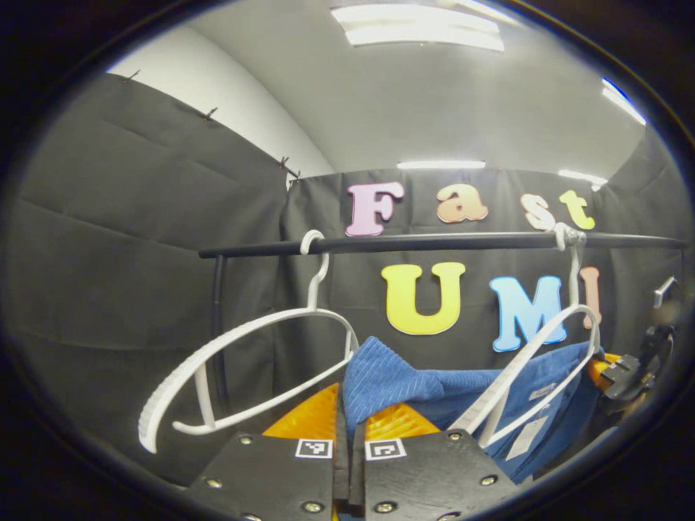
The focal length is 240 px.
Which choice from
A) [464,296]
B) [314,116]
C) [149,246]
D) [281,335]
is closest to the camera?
[149,246]

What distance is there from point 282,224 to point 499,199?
1.123 metres

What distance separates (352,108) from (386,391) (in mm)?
2550

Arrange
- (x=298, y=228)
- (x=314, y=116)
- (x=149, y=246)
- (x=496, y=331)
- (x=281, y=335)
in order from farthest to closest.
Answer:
(x=314, y=116)
(x=298, y=228)
(x=281, y=335)
(x=496, y=331)
(x=149, y=246)

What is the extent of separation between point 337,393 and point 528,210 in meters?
1.154

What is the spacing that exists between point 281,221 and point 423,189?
77.6 centimetres

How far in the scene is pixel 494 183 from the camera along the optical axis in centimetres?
94.8

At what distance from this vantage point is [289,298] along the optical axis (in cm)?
101.1

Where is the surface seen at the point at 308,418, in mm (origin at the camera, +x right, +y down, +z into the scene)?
(-18, 85, 85)

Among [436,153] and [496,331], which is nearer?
[496,331]

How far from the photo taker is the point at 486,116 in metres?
1.503

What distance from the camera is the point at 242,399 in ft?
2.474

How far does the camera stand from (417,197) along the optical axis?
3.484ft

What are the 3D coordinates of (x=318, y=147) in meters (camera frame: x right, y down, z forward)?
(-0.364, -1.620, 2.601)

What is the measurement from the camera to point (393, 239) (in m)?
0.224

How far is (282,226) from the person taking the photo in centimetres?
119.6

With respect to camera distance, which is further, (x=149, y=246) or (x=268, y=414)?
(x=268, y=414)

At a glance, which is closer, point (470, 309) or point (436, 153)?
point (470, 309)

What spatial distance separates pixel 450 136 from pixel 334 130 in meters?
1.297

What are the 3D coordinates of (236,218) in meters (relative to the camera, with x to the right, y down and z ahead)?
(-0.506, -0.221, 0.956)

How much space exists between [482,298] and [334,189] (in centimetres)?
96.4

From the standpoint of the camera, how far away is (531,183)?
0.855 m

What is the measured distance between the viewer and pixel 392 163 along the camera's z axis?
2.773 metres
